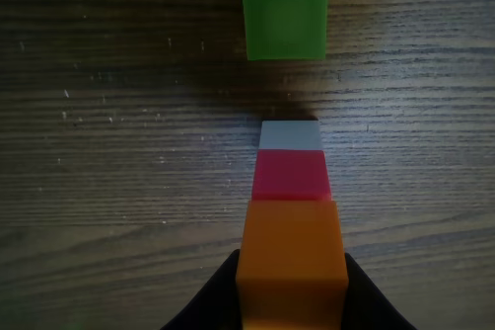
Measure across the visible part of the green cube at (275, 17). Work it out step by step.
Real size ≈ 2.5 cm
Edge pixels: (245, 17), (326, 17)
Size in the image = 326 - 245 = 81 px
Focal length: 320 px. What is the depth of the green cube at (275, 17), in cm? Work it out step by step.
Distance = focal length · real size / size in the image = 320 · 2.5 / 81 = 9.9 cm
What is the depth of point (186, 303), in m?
0.07
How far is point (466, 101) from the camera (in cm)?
14.2
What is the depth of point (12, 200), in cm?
17.0
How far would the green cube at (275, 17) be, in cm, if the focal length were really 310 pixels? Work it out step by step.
Distance = focal length · real size / size in the image = 310 · 2.5 / 81 = 9.6 cm
